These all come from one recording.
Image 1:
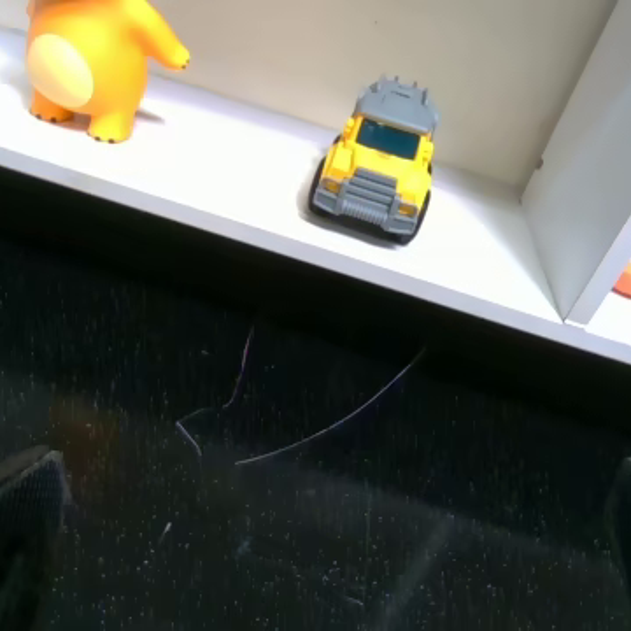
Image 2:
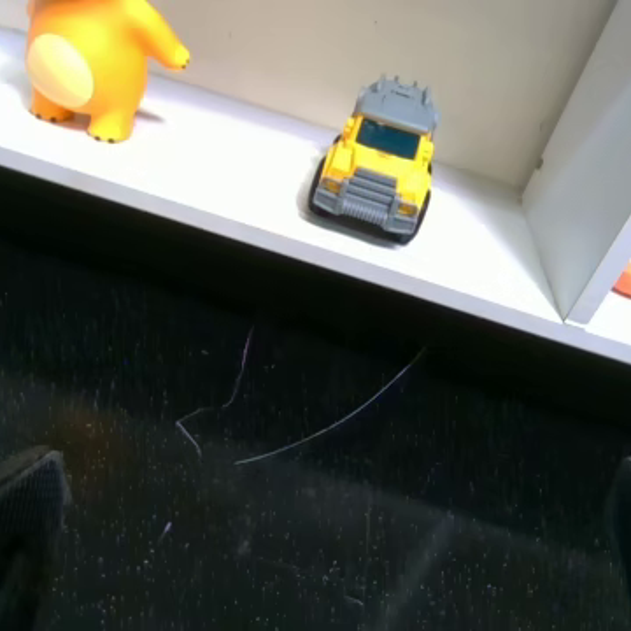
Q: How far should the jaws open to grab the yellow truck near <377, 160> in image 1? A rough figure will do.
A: 5 cm
